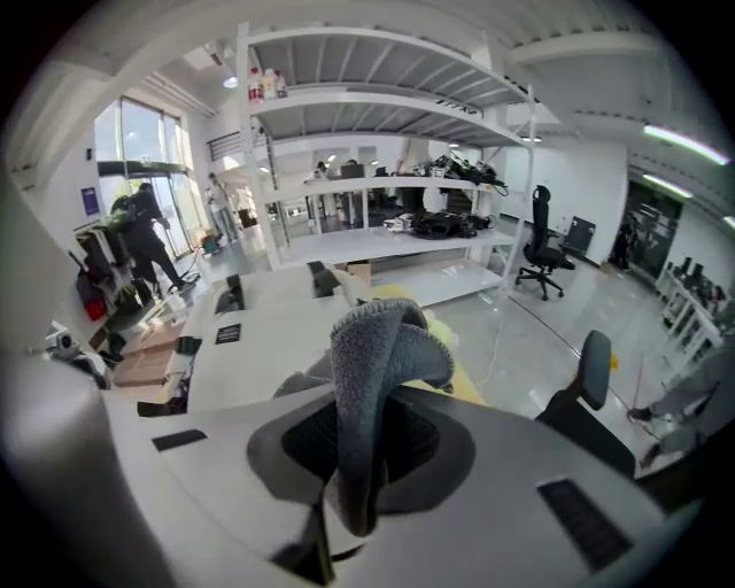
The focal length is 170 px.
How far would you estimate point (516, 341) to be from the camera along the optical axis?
1.089 metres

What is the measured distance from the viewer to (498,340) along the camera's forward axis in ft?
3.688

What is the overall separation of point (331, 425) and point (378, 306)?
0.066m

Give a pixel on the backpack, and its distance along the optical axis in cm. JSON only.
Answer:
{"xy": [258, 333], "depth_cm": 21.6}

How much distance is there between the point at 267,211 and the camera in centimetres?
71.1

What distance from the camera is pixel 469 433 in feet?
0.157

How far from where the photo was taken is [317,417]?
0.222ft

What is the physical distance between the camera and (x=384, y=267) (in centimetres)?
181.4

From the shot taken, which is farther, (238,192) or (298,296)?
(238,192)

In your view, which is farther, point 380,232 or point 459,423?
point 380,232

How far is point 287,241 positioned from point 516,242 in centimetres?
201.8

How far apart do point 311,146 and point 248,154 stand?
4.918 metres

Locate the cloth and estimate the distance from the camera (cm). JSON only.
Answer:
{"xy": [374, 369], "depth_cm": 7.5}

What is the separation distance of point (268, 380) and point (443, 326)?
261mm

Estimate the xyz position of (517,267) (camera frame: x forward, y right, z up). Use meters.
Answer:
(2.084, 2.251, 0.468)

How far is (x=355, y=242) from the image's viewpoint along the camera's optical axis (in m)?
1.098

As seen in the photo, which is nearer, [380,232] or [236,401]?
[236,401]

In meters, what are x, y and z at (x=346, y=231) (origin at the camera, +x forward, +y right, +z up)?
(1.357, -0.163, 0.547)

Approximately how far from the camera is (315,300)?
26.0 cm
